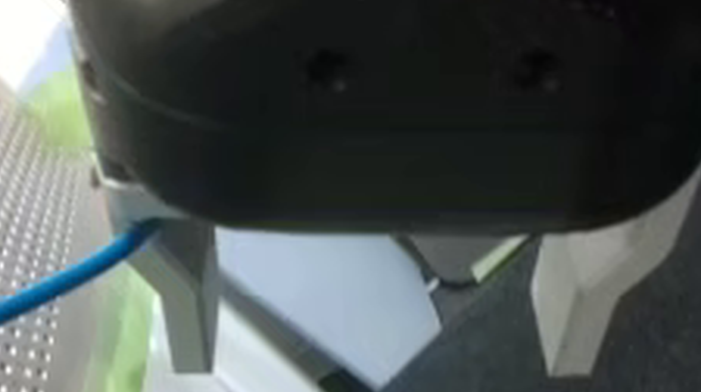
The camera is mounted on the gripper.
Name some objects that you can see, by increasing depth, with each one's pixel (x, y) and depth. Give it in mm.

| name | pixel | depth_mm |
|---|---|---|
| green tape | [57, 107] | 862 |
| green tape | [487, 266] | 1377 |

